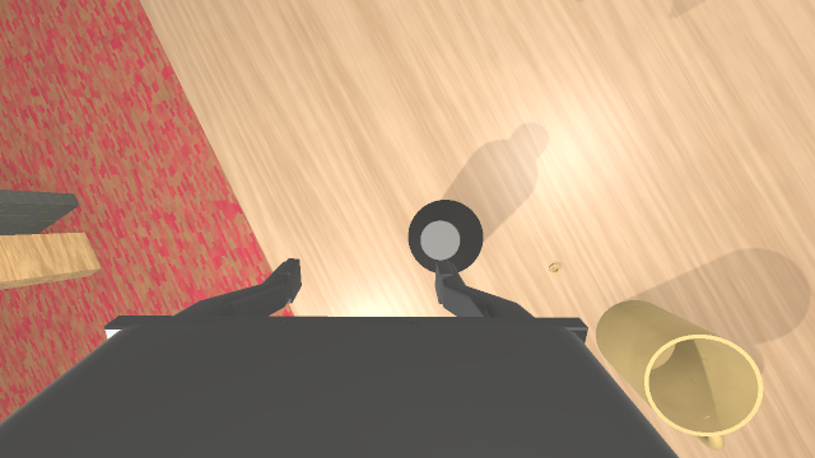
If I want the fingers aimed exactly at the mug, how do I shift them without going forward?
Right by 0.288 m, down by 0.170 m

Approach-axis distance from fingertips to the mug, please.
0.125 m

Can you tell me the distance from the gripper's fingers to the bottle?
0.123 m

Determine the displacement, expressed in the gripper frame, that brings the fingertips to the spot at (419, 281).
Right by 0.040 m, down by 0.125 m, forward by 0.234 m

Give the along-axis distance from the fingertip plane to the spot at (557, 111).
0.256 m

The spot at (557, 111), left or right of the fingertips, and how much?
Right by 0.190 m

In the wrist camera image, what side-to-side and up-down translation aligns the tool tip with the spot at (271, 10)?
Left by 0.143 m, up by 0.191 m

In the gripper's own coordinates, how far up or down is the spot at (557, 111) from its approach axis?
Up by 0.069 m

